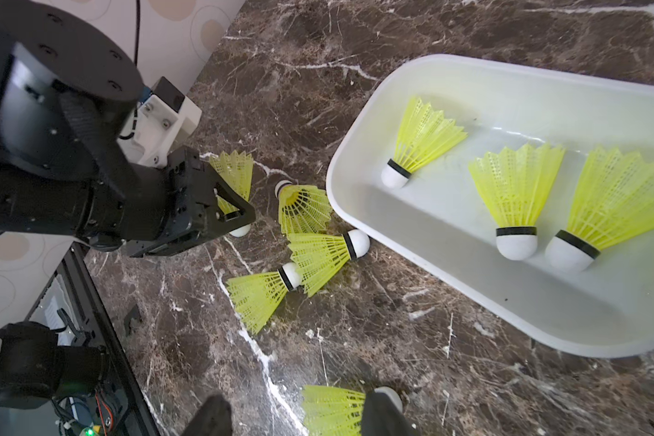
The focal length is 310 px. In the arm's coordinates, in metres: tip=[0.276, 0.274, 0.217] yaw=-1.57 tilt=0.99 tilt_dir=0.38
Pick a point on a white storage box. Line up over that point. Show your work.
White storage box: pixel (613, 310)
Going straight down, the gripper lands at: (420, 393)
Gap right in the image: about 0.136 m
Gap up in the image: about 0.051 m
Image right, in the arm's axes = (cos(yaw), sin(yaw)) = (cos(-1.57), sin(-1.57)) = (0.001, -1.000)
Image up, in the arm's axes = (-sin(yaw), cos(yaw)) = (1.000, 0.001)
Move = gap right * image right + gap up * image up = 0.136 * (0.001, -1.000) + 0.051 * (1.000, 0.001) = (0.051, -0.136) m
Goal = tip + move = (0.276, 0.274) + (0.051, -0.136) = (0.327, 0.138) m
Length of the move = sqrt(0.051^2 + (-0.136)^2) = 0.145 m
Lined up to begin with (within 0.02 m)? 0.145 >= 0.02, so no
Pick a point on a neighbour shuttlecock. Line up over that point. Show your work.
Neighbour shuttlecock: pixel (428, 133)
Going straight down, the gripper lands at: (420, 393)
Gap right in the image: about 0.046 m
Gap up in the image: about 0.197 m
Image right, in the arm's axes = (cos(yaw), sin(yaw)) = (cos(-1.57), sin(-1.57)) = (0.001, -1.000)
Image up, in the arm's axes = (-sin(yaw), cos(yaw)) = (1.000, 0.001)
Move = gap right * image right + gap up * image up = 0.046 * (0.001, -1.000) + 0.197 * (1.000, 0.001) = (0.197, -0.046) m
Goal = tip + move = (0.276, 0.274) + (0.197, -0.046) = (0.473, 0.228) m
Length of the move = sqrt(0.197^2 + (-0.046)^2) = 0.202 m
Lined up to begin with (within 0.02 m)? 0.202 >= 0.02, so no
